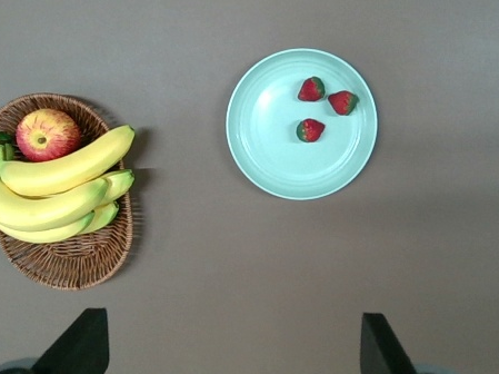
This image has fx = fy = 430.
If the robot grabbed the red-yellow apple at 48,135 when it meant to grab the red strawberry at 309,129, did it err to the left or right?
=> left
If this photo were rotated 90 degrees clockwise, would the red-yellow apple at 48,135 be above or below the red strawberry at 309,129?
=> above
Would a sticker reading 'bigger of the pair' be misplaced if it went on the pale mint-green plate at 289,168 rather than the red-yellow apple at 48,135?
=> no
